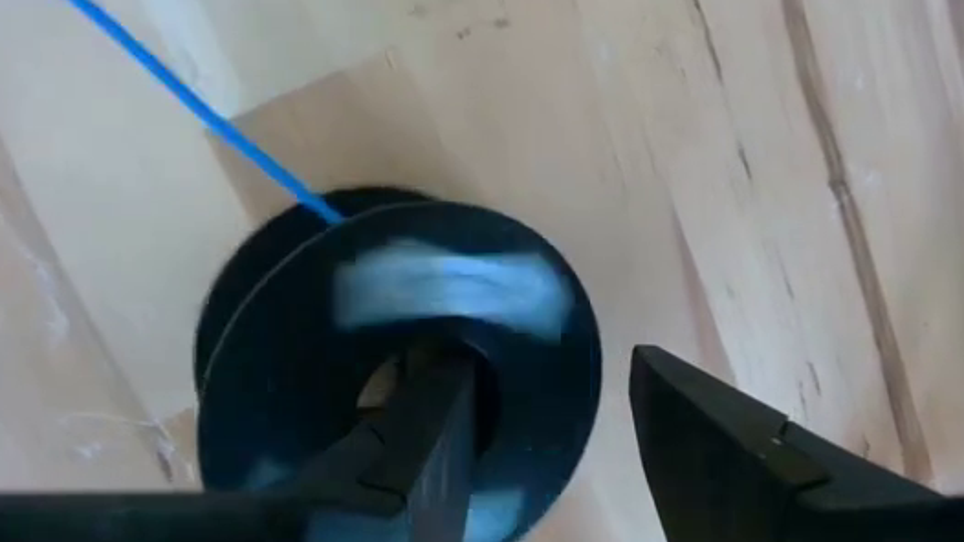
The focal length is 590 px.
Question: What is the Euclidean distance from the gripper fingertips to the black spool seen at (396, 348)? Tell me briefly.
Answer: 0.03 meters from the fingertips.

